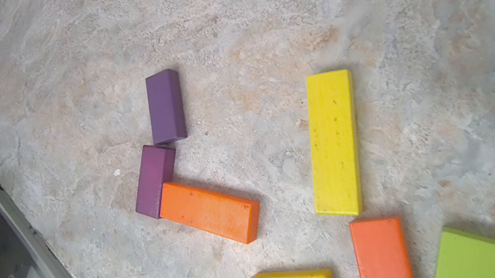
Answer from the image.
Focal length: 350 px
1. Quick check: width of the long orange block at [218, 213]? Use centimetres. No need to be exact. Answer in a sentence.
Side to side, the width of the long orange block at [218, 213] is about 3 centimetres.
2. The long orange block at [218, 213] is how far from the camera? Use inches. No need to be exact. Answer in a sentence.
Seen from the camera, the long orange block at [218, 213] lies at a depth of 11 inches.
